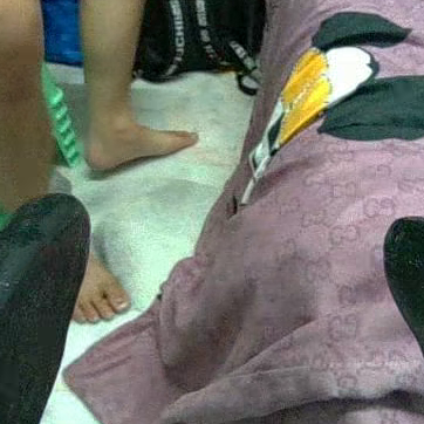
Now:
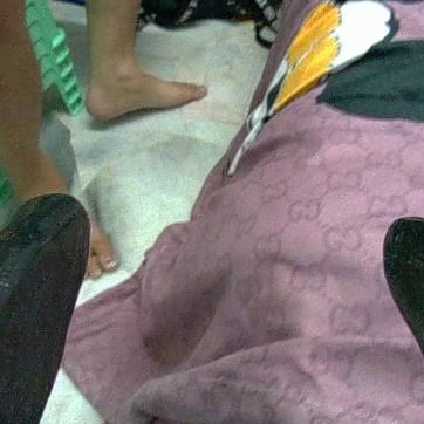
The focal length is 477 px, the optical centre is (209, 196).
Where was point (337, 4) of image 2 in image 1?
[322, 51]
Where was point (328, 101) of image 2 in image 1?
[328, 131]
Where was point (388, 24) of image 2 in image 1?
[369, 65]
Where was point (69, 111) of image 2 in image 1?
[68, 164]
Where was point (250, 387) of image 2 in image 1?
[284, 370]
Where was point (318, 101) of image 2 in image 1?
[319, 132]
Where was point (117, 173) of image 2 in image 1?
[121, 219]
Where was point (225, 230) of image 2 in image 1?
[248, 245]
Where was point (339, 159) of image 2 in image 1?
[339, 175]
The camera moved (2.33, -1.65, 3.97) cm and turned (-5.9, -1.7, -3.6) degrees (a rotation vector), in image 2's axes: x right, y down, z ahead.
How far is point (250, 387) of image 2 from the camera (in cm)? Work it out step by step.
In image 1: (284, 370)
Lens distortion: small
Corrected for the turn = (284, 370) rotated by (5.9, 1.7, 3.6) degrees = (287, 321)
Parallax in y = 321 - 387 = -66 px
Pixels from centre = 321 - 196 = 125 px
Depth = (focal length × move down - pixels from centre × move ahead) / parallax = (477 × (-1.65) - 125 × 3.97) / (-66) = (-787.05 - 496.25) / (-66) = -1283.3 / (-66) = 19.4 cm
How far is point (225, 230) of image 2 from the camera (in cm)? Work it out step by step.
In image 1: (248, 245)
Lens distortion: small
Corrected for the turn = (248, 245) rotated by (5.9, 1.7, 3.6) degrees = (260, 199)
Parallax in x = 260 - 225 = 35 px
Pixels from centre = 260 - 209 = 51 px
Depth = (focal length × move right - pixels from centre × move ahead) / parallax = (477 × 2.33 - 51 × 3.97) / 35 = (1111.41 - 202.47) / 35 = 908.94 / 35 = 26.0 cm
